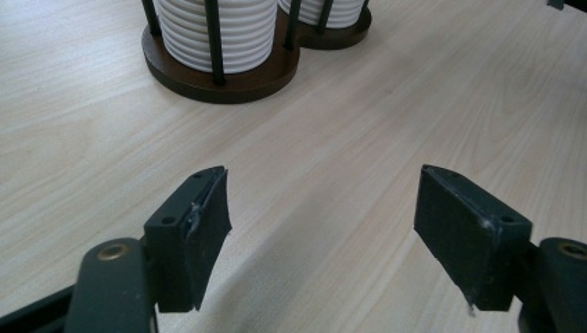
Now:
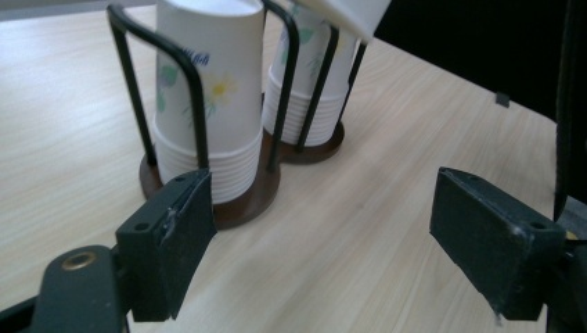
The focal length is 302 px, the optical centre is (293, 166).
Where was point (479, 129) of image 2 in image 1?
[526, 29]
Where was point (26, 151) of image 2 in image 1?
[18, 21]
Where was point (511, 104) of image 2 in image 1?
[566, 7]
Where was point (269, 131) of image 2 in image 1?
[284, 9]
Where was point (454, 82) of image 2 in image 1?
out of view
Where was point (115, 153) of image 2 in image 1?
[116, 28]
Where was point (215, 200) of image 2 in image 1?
[227, 68]
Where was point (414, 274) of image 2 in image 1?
[449, 156]
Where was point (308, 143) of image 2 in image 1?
[330, 24]
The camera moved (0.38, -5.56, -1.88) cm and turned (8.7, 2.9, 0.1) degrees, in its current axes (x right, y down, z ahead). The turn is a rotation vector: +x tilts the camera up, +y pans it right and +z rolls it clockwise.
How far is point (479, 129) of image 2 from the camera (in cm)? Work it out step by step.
In image 1: (526, 29)
Lens distortion: small
Corrected for the turn = (526, 29) rotated by (-8.7, -2.9, -0.1) degrees = (491, 84)
Disparity in y = 84 − 129 = -45 px
Pixels from centre = 84 − 166 = -82 px
Depth = (focal length × move down − pixels from centre × move ahead) ÷ disparity = (302 × (-5.56) − (-82) × (-1.88)) ÷ (-45) = (-1679.12 − 154.16) ÷ (-45) = -1833.28 ÷ (-45) = 40.7 cm
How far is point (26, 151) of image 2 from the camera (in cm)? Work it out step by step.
In image 1: (18, 21)
Lens distortion: small
Corrected for the turn = (18, 21) rotated by (-8.7, -2.9, -0.1) degrees = (6, 69)
Disparity in y = 69 − 151 = -82 px
Pixels from centre = 69 − 166 = -97 px
Depth = (focal length × move down − pixels from centre × move ahead) ÷ disparity = (302 × (-5.56) − (-97) × (-1.88)) ÷ (-82) = (-1679.12 − 182.36) ÷ (-82) = -1861.48 ÷ (-82) = 22.7 cm
